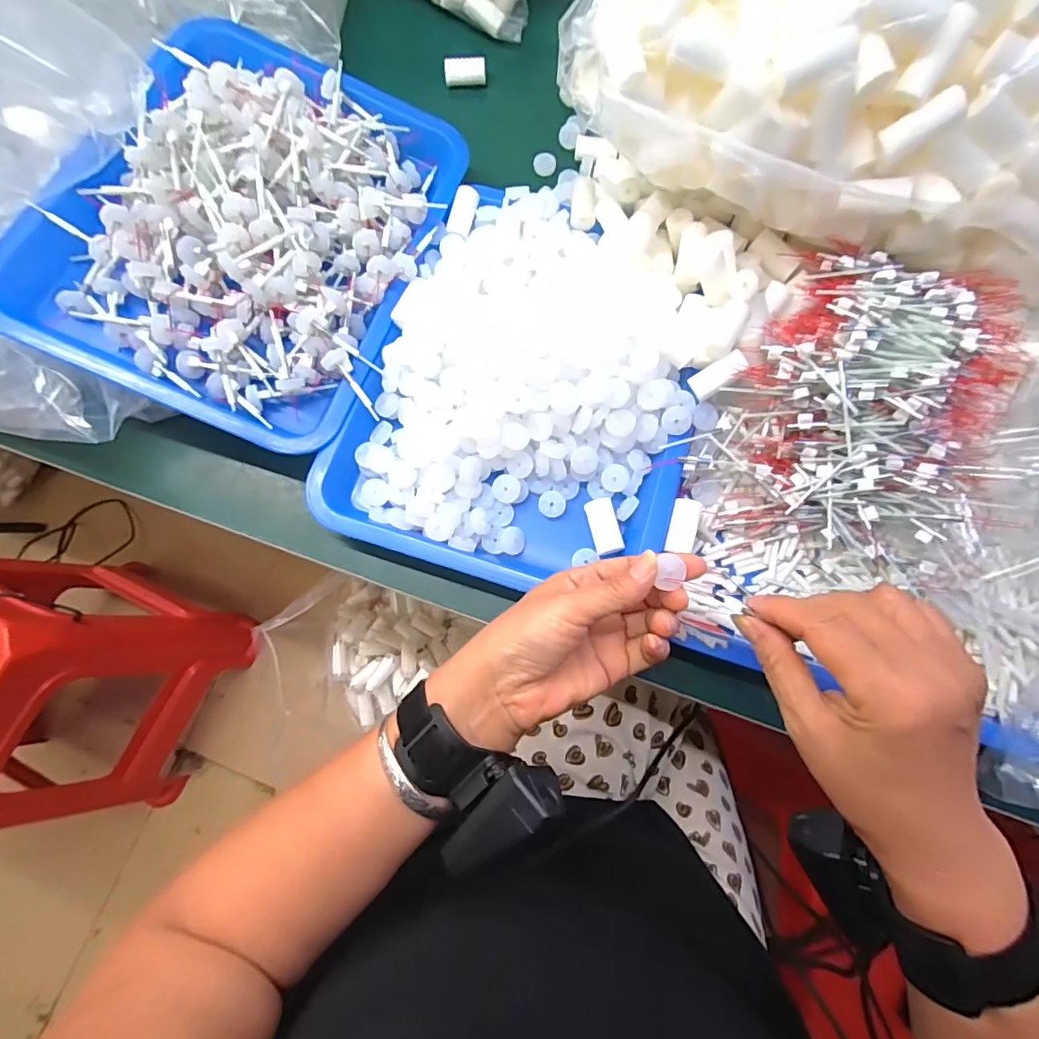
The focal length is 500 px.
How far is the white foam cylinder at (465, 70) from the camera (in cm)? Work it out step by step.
Edge pixels: (443, 72), (486, 72)
Real size ≈ 4.3 cm
Size in pixels = 486 - 443 = 43 px
Depth = focal length · real size / size in pixels = 500 · 4.3 / 43 = 50.0 cm
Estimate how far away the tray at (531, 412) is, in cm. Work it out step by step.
Edge pixels: (555, 194), (376, 547)
Real size ≈ 30.9 cm
Size in pixels = √((555 - 376)² + (547 - 194)²) = 396 px
Depth = focal length · real size / size in pixels = 500 · 30.9 / 396 = 39.0 cm
